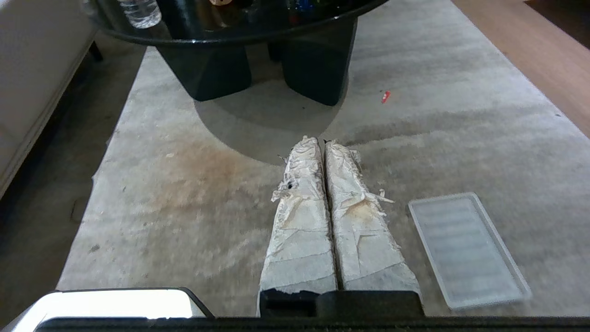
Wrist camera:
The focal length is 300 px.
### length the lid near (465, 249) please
Around 0.27 metres.

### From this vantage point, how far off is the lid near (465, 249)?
Around 0.71 metres.

